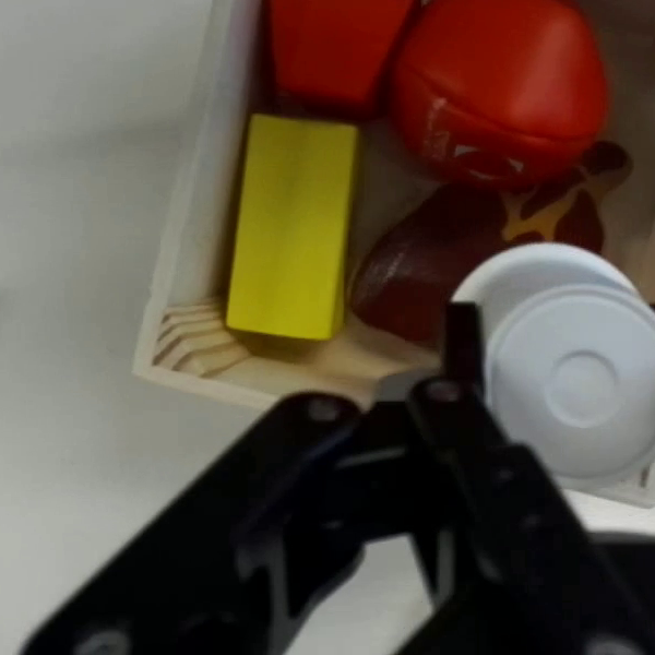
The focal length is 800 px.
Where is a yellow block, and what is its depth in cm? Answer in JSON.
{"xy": [300, 151], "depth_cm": 22.0}
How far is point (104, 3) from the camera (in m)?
0.25
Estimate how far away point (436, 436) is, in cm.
11.2
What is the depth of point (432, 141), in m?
0.21
